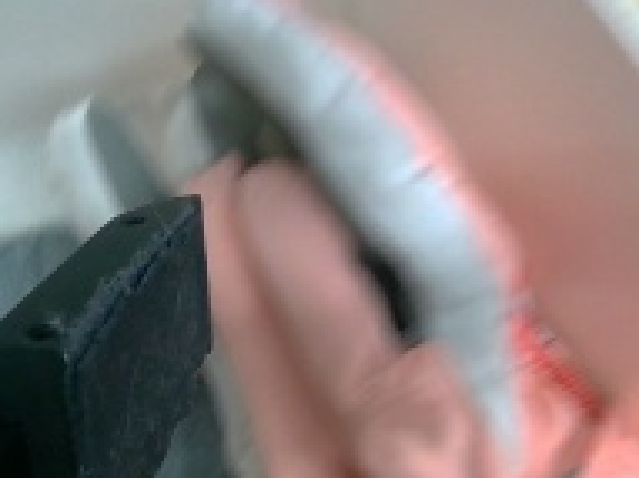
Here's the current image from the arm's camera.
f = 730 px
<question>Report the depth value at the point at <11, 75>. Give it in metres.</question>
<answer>approx. 0.257 m</answer>
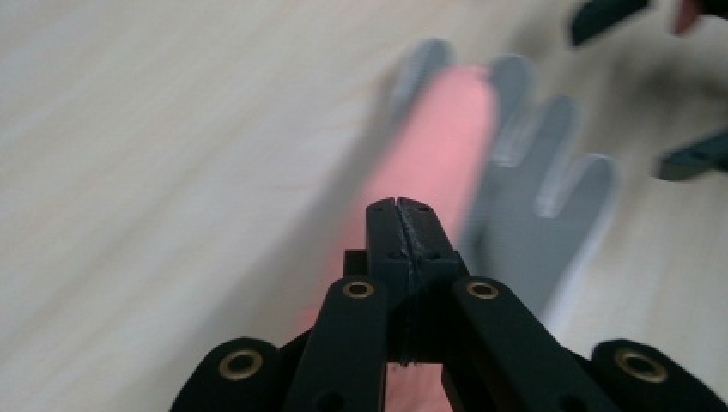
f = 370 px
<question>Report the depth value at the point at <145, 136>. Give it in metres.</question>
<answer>approx. 0.175 m</answer>
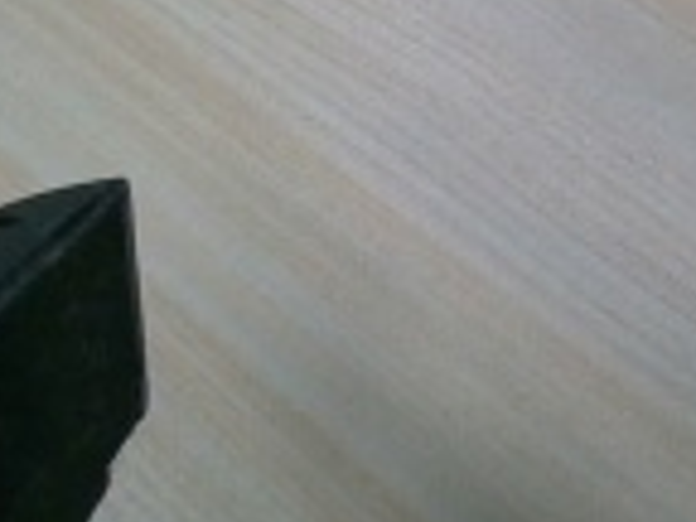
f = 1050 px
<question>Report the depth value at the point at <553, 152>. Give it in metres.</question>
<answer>approx. 0.143 m</answer>
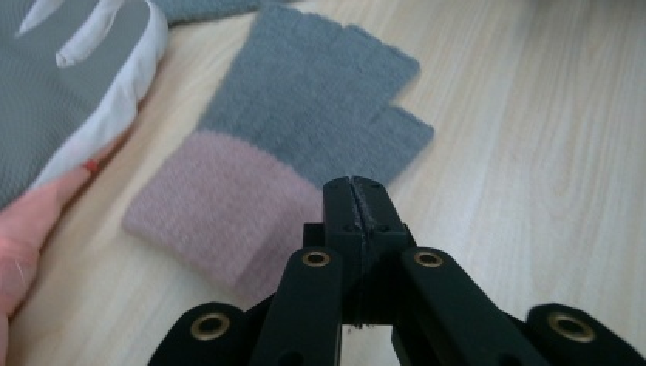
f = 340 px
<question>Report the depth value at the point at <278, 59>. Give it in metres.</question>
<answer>approx. 0.177 m</answer>
